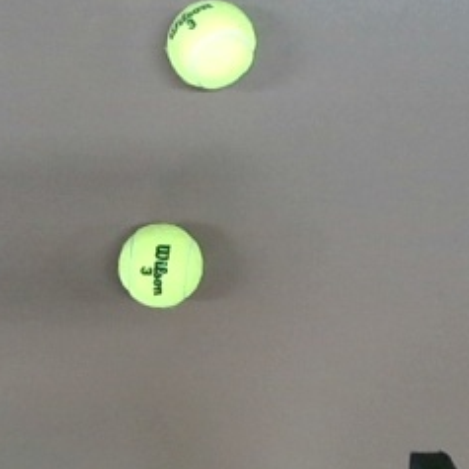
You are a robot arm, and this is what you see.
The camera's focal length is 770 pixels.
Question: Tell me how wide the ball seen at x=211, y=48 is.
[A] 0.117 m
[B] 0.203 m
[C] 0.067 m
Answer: C

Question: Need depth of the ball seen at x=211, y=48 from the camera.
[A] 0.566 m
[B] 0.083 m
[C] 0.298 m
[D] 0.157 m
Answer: A

